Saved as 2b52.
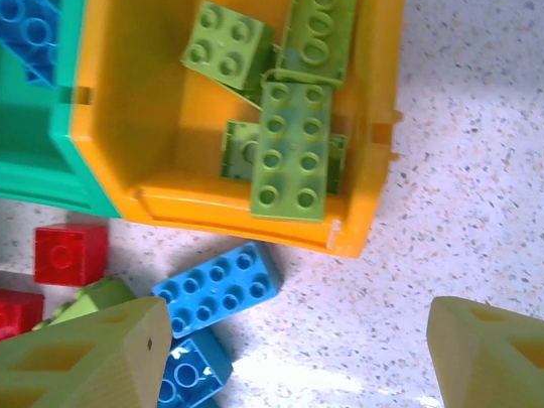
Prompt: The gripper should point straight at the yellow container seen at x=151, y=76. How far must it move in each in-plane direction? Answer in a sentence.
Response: Move the gripper 2.8 inches to the left and 1.1 inches up.

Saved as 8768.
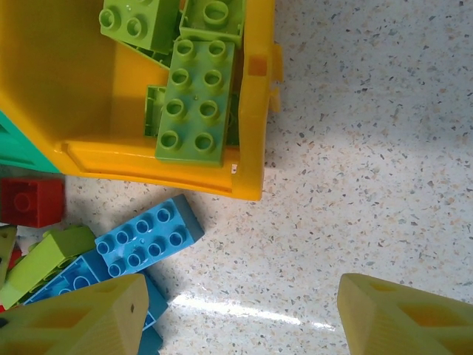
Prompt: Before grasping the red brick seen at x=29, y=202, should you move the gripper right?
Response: nope

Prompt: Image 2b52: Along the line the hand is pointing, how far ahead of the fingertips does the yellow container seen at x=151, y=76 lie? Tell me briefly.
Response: 4.9 inches more.

